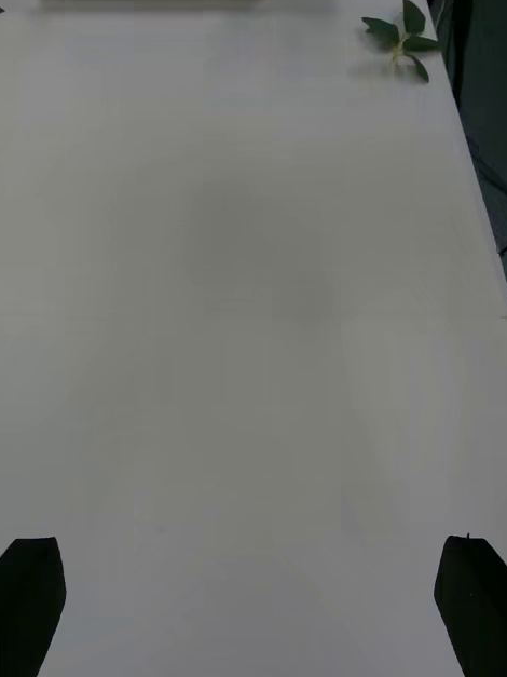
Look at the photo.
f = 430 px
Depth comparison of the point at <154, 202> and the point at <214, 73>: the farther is the point at <214, 73>.
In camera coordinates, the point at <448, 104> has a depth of forty-eight centimetres.
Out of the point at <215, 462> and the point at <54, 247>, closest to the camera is the point at <215, 462>.
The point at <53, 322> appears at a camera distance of thirty-six centimetres.
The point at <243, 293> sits thirty-eight centimetres from the camera.
